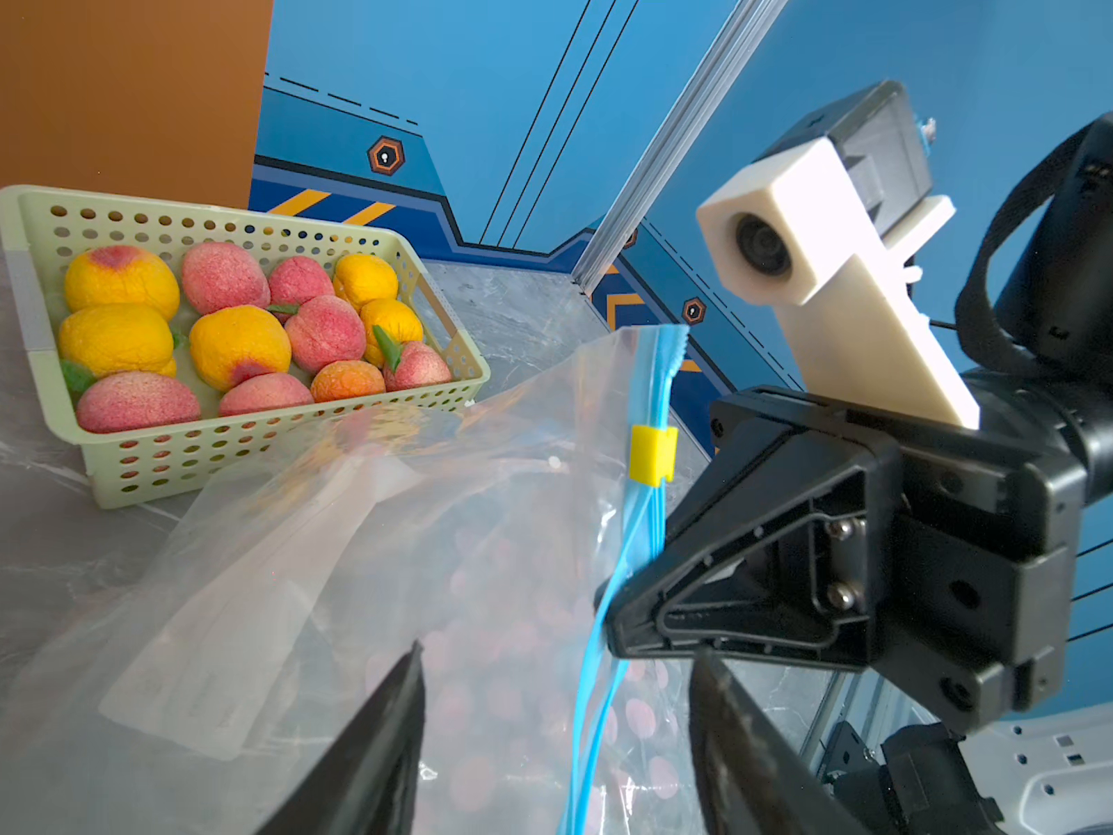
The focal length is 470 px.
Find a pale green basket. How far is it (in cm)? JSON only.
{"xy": [142, 465], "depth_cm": 28.3}
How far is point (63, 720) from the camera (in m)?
0.237
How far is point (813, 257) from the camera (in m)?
0.112
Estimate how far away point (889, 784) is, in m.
0.405
